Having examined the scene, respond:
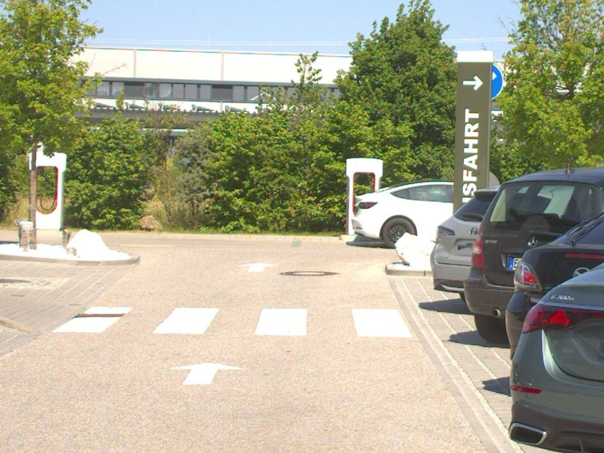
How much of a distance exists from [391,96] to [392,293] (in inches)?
902

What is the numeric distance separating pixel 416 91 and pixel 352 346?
2874cm

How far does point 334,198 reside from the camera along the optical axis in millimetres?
42254

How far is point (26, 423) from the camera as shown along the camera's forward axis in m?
10.9

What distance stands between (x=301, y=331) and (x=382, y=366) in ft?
9.81

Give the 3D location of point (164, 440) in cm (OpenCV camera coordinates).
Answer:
(-78, 121, 1018)

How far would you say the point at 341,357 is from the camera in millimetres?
14789

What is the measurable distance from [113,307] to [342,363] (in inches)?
243

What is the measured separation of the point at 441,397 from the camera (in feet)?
39.9

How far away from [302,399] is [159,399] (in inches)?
38.3

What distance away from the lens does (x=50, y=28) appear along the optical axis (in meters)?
27.0

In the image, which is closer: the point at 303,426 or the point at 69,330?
the point at 303,426

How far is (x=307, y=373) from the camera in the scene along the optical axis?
13589 mm

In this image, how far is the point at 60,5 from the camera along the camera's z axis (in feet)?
87.7

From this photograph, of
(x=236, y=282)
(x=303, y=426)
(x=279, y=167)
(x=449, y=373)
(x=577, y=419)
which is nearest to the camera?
(x=577, y=419)

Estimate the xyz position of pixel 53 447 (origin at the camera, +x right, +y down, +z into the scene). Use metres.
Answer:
(-1.38, 1.22, 9.95)

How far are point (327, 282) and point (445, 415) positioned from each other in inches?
463

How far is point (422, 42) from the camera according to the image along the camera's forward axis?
43995mm

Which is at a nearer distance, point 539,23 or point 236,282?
point 236,282

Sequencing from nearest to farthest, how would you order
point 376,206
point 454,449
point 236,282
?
point 454,449, point 236,282, point 376,206

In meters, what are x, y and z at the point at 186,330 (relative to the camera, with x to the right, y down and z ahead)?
(-1.12, 1.00, 17.28)

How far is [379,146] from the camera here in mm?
40998

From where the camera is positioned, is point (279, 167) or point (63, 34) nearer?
point (63, 34)
